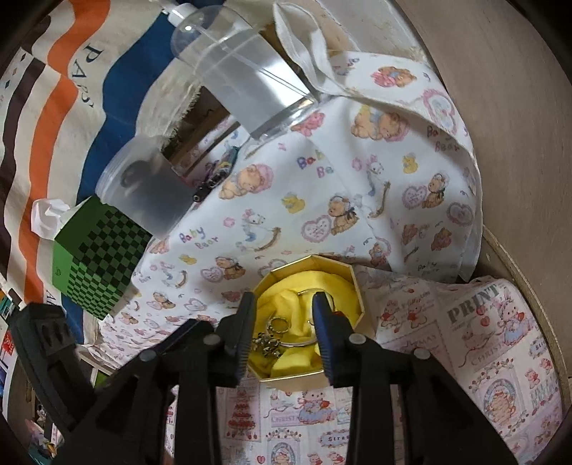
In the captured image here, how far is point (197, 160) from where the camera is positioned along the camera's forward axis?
0.26m

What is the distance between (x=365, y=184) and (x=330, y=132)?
0.04 meters

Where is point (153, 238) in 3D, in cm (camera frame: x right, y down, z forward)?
(-18.8, -0.4, 27.5)

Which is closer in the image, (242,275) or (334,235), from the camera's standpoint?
(334,235)

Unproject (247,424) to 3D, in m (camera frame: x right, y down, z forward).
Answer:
(-0.037, 0.181, 0.159)

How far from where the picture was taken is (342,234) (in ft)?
0.65

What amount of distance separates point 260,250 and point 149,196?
13.1 centimetres

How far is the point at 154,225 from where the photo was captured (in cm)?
21.3

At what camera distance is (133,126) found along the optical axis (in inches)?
7.76

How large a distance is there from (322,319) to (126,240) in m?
0.32

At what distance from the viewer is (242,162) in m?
0.18

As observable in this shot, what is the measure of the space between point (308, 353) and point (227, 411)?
13.5 centimetres

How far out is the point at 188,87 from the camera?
0.17m

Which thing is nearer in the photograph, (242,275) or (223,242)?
(223,242)

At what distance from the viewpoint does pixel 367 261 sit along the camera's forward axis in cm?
22.1

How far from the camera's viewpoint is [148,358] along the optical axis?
6.2 cm

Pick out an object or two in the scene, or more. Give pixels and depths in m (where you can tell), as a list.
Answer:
- green checked tissue box (97, 261): 0.214 m
- gold octagonal box (358, 283)
- small charm (271, 344): 0.171 m
- clear pump bottle (243, 75)
- clear lidded tub (150, 193)

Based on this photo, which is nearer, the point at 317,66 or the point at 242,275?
the point at 317,66
